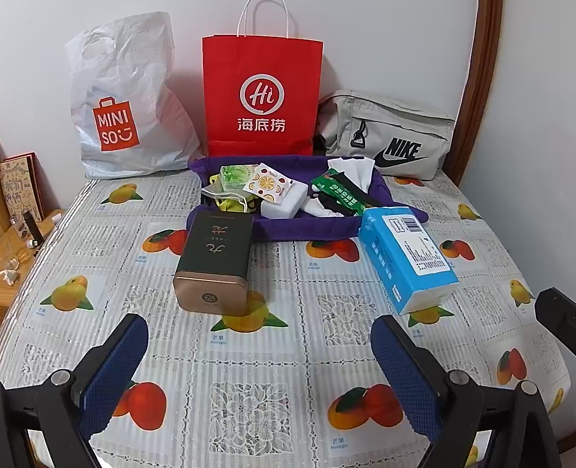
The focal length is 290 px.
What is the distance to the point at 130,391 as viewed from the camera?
0.231m

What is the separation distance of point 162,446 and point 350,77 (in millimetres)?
779

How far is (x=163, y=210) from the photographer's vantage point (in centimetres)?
45.4

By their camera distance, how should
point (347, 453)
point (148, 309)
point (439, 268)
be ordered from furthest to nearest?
point (439, 268)
point (148, 309)
point (347, 453)

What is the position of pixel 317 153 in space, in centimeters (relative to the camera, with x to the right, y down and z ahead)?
(7.3, -19.5, 67.7)

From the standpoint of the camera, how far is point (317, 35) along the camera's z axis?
54.4 centimetres

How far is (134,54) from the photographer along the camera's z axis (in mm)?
356

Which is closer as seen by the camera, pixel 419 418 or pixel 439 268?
pixel 419 418

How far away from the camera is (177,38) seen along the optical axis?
49.4 centimetres

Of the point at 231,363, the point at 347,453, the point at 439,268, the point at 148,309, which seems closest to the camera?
the point at 347,453

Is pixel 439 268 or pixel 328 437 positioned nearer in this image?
pixel 328 437

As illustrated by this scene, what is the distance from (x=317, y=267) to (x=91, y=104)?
1.602 feet

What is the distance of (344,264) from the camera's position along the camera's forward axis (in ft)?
1.351

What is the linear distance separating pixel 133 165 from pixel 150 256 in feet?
0.749

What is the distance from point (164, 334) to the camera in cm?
28.9

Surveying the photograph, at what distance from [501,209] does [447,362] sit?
568mm

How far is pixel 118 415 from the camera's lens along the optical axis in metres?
0.207

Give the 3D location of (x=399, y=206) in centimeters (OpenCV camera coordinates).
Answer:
(20.5, -5.0, 49.4)

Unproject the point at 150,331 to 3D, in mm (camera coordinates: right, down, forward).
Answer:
(-156, 113, 288)

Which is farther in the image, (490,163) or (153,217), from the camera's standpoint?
(490,163)

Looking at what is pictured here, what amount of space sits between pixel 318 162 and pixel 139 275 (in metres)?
0.410

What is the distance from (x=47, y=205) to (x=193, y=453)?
0.896 metres

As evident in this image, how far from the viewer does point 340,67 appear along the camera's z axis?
1.980 feet
